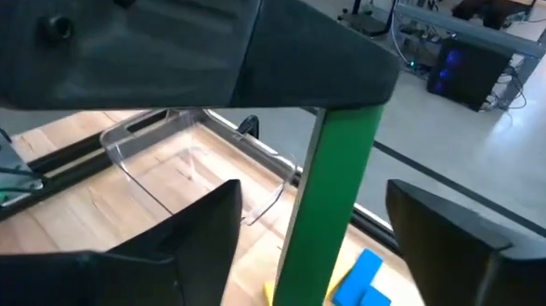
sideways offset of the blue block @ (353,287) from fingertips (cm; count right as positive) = 6.9
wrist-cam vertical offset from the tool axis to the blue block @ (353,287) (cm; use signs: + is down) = 25.6
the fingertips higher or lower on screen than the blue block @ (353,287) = higher
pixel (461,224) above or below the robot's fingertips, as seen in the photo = below
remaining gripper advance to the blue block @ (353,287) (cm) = 19.7
